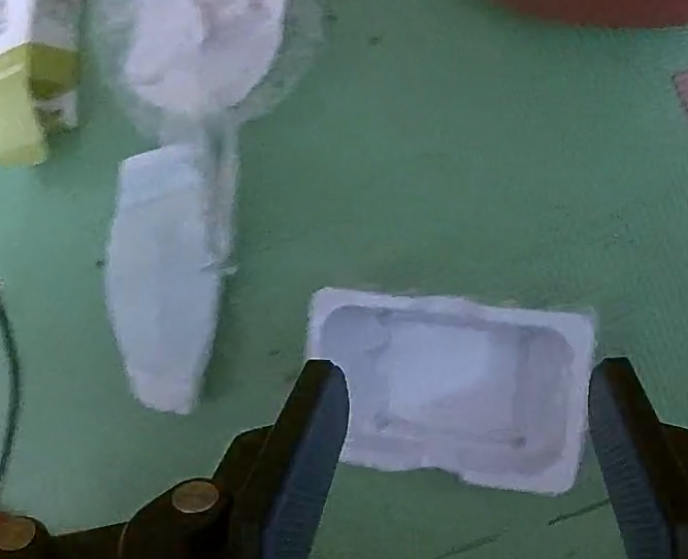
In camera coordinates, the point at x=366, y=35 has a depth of 275 mm.
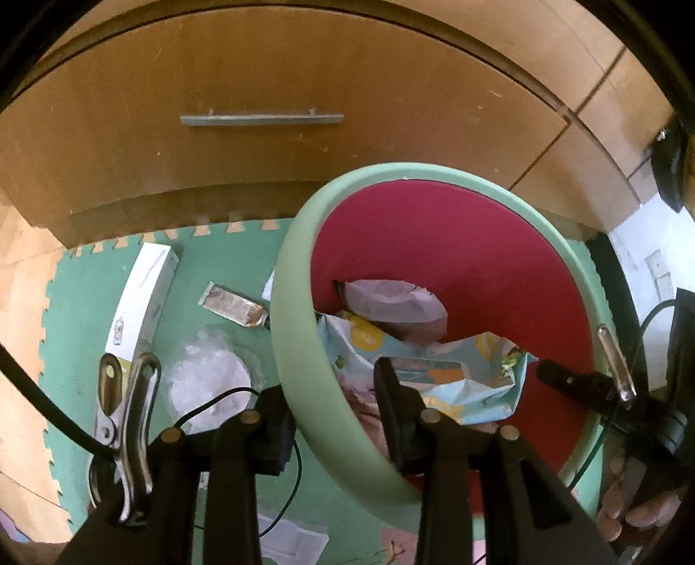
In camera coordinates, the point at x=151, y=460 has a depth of 55 mm.
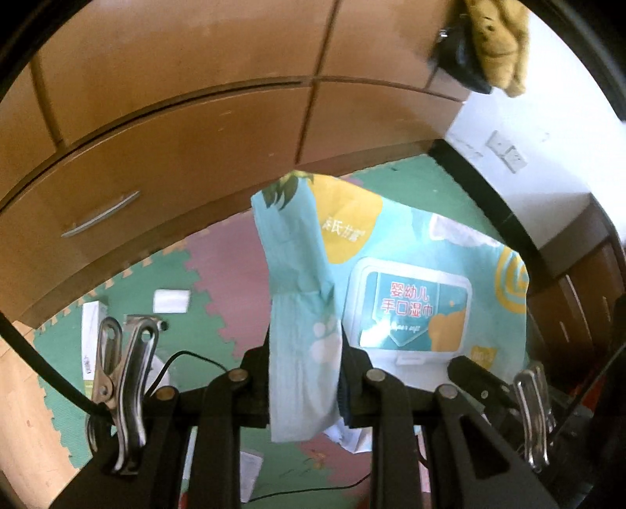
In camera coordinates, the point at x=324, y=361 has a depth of 86 mm.
